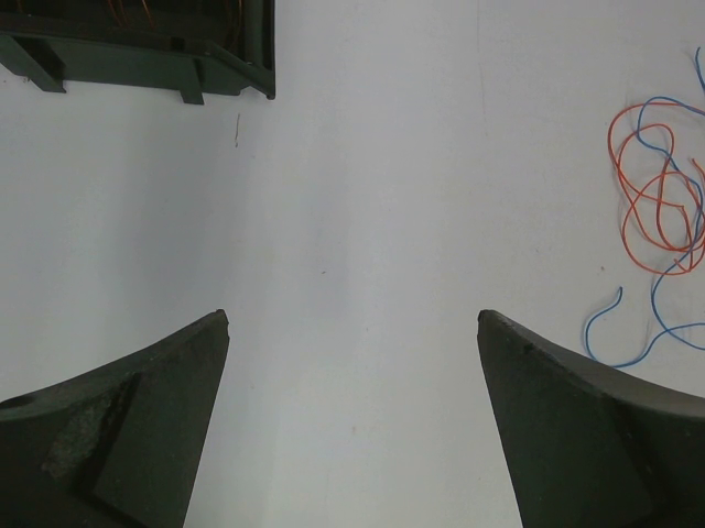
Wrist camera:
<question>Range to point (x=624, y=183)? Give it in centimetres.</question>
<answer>Approximately 40.1 cm.</answer>
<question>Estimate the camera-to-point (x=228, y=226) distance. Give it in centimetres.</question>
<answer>Approximately 31.7 cm.</answer>
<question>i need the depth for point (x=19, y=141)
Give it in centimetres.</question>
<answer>Approximately 28.8 cm.</answer>
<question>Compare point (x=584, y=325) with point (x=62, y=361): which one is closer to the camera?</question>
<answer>Point (x=62, y=361).</answer>
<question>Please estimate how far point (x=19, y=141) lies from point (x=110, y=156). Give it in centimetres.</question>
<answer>Approximately 5.7 cm.</answer>
